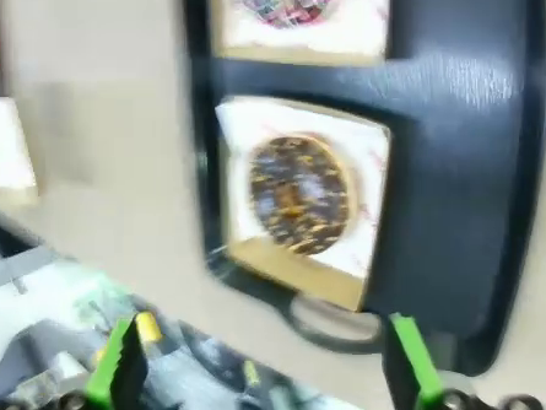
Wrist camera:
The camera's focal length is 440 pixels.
If I drew a straight line from the spot at <339, 341> to the chocolate donut at <297, 195>, how long would it be?
a. 6.1 centimetres
b. 2.9 centimetres
c. 27.9 centimetres
d. 13.1 centimetres
d.
How far do you reckon the spot at <291, 404> is from the spot at <452, 193>?
a. 111.3 centimetres
b. 243.3 centimetres
c. 51.0 centimetres
c.
Let me know the depth of the chocolate donut at <297, 195>.
a. 151.9 centimetres
b. 91.8 centimetres
c. 33.5 centimetres
d. 55.5 centimetres
c.
Say whether the spot at <198, 313> is located less than 100 centimetres from the camera that shot this.
a. No
b. Yes
b.
